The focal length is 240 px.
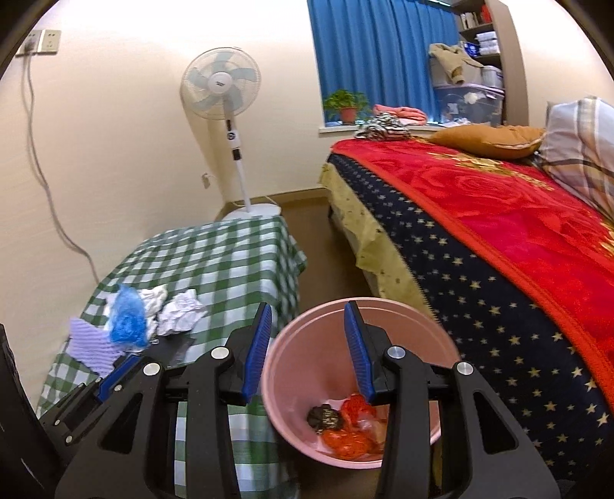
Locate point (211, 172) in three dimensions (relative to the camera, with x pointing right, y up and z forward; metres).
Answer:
(-0.623, 0.525, 1.397)

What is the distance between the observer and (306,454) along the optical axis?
166 millimetres

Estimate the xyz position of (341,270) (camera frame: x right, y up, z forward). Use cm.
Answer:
(15.0, -7.9, 100.5)

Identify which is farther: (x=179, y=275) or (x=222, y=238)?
(x=222, y=238)

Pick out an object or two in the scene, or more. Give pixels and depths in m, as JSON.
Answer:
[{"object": "standing fan", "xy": [225, 96], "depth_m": 1.026}, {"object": "pink bin", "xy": [307, 345], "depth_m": 0.338}, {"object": "red blanket", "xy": [499, 215], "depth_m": 0.237}]

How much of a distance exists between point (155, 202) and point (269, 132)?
945 mm

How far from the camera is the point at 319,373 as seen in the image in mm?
380

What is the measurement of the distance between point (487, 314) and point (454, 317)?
67 millimetres

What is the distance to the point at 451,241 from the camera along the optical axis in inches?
10.09

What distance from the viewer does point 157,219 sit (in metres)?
0.770

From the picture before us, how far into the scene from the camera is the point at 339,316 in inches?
14.05

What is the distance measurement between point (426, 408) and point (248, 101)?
140.7 centimetres

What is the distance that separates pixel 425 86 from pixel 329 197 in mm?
1833

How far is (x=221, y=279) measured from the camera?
415mm

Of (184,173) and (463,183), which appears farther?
(184,173)

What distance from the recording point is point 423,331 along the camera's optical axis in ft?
0.993

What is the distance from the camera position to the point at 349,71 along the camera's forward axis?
169.7 centimetres

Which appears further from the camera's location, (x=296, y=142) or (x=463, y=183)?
(x=296, y=142)
